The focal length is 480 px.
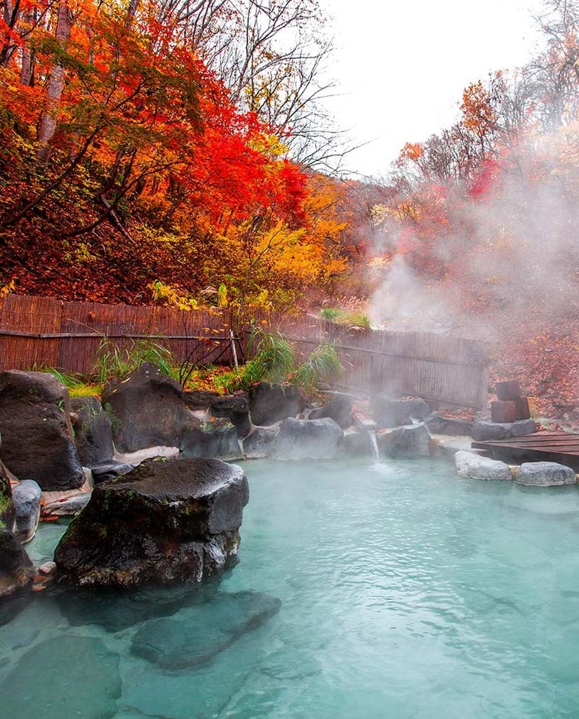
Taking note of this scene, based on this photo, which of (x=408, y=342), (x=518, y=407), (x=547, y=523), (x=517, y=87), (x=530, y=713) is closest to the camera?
(x=530, y=713)

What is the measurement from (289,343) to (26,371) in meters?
4.44

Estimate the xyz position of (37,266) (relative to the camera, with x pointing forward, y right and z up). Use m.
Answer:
(8.56, -4.51, 1.66)

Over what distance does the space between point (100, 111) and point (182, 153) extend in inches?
103

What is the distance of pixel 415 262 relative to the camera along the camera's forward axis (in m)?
19.5

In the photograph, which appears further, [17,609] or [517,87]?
[517,87]

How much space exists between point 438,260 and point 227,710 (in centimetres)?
1816

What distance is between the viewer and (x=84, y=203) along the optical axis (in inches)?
440

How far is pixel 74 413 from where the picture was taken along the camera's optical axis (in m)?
5.33

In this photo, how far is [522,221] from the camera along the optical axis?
49.5 feet

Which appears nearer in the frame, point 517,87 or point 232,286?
point 232,286

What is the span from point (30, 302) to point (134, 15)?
771 centimetres

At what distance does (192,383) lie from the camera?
7570 mm

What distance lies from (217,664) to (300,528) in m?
2.03

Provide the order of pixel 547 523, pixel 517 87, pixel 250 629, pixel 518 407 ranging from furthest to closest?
pixel 517 87 → pixel 518 407 → pixel 547 523 → pixel 250 629

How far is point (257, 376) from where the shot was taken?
25.5 ft

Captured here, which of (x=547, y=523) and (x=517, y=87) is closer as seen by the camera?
(x=547, y=523)

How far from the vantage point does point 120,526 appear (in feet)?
11.3

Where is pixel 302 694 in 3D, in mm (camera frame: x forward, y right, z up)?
(2537, 71, -1772)

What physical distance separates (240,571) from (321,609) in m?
0.76

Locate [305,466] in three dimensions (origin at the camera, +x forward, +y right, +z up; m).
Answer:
(6.68, 0.23, -1.49)

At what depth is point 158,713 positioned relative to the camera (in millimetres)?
2344

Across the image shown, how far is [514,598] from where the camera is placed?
3465 millimetres
